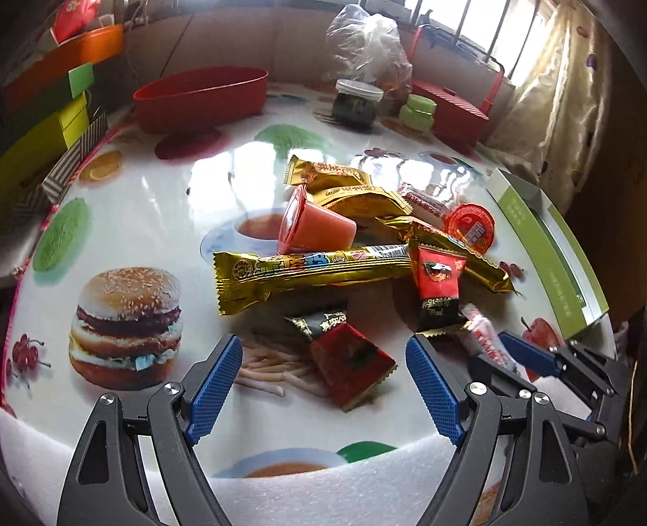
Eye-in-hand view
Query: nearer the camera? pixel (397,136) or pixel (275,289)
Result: pixel (275,289)
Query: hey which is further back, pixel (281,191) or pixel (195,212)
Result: pixel (281,191)
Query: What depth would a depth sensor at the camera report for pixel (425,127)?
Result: approximately 0.339 metres
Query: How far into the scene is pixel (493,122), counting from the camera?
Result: approximately 0.561 metres
